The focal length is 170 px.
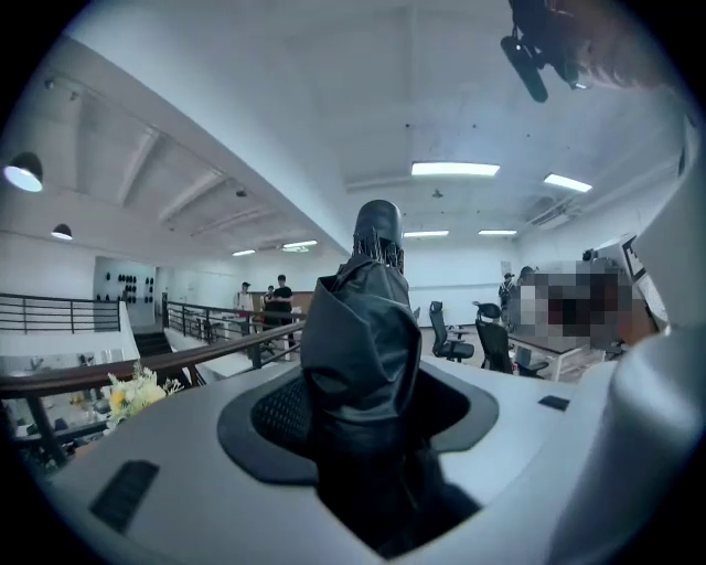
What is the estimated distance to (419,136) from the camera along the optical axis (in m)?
2.105

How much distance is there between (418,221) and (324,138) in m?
3.825

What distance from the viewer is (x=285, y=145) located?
129.0 centimetres

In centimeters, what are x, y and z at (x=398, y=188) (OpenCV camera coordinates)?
(96.3, -211.6, 347.8)

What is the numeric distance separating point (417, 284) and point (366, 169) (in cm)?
416.1

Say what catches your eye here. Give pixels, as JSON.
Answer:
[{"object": "umbrella", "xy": [365, 343]}]

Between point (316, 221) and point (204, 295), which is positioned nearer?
point (316, 221)

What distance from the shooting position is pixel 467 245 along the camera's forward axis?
18.130ft

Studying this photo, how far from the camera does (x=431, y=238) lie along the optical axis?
573.0 cm

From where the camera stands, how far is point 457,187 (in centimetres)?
321.4

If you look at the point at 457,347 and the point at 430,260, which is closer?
the point at 457,347

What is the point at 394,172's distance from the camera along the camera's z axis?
3029mm

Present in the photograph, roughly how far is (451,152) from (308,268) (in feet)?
18.407

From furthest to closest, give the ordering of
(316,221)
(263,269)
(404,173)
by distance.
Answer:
(263,269) → (404,173) → (316,221)

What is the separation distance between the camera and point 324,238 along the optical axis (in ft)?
8.559

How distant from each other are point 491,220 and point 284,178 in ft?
19.904

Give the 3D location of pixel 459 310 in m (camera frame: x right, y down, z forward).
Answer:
(3.793, 1.117, 5.554)

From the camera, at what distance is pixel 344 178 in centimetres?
321.1
